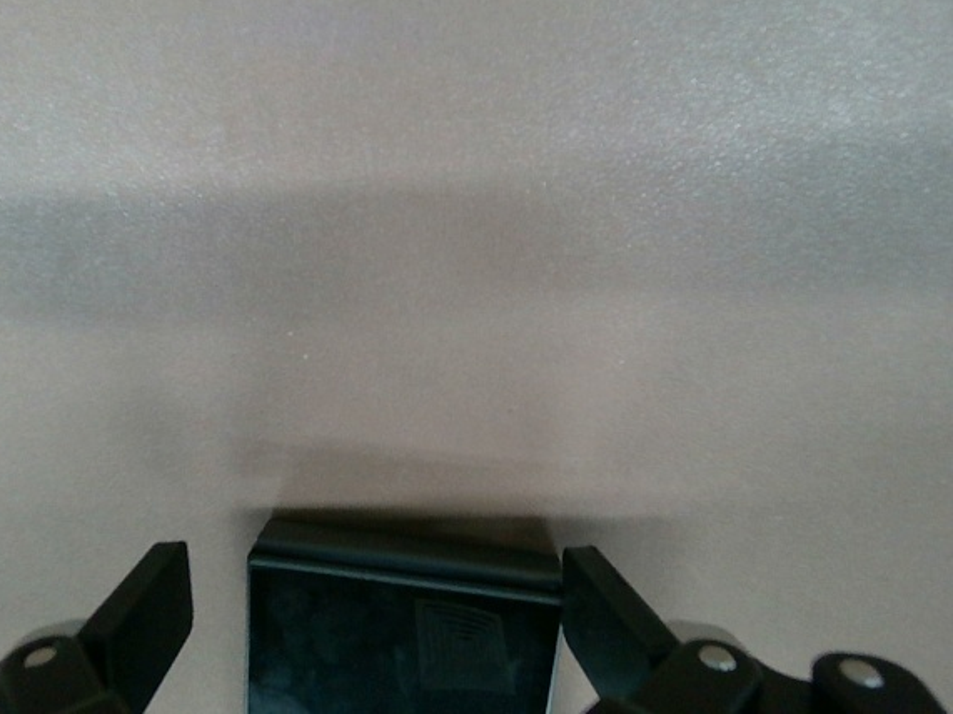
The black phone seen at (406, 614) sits 2.5 centimeters from the gripper's fingertips.
